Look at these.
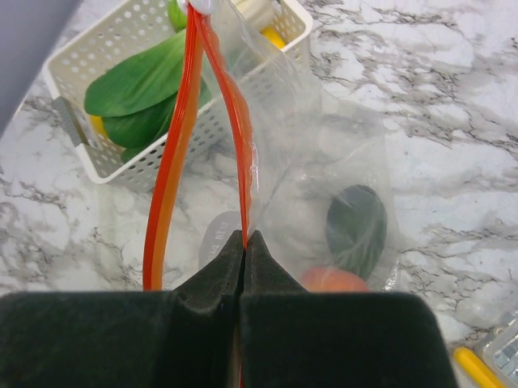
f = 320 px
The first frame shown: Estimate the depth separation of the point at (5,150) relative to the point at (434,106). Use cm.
13.8
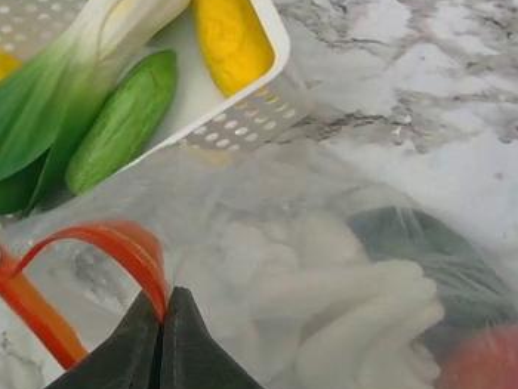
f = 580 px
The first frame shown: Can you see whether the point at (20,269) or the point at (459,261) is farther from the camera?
point at (20,269)
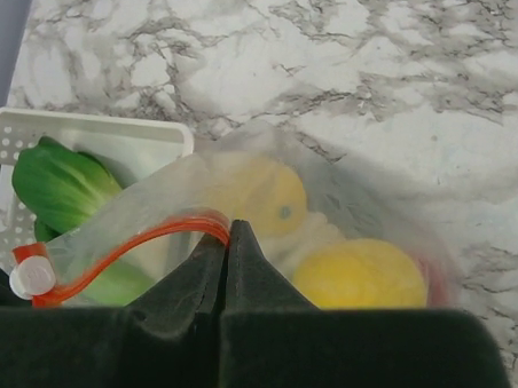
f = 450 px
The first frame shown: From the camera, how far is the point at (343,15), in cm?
42.0
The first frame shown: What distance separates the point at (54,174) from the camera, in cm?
46.7
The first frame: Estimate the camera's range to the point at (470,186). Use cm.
33.5
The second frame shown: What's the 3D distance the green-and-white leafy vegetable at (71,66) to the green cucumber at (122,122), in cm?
5.4
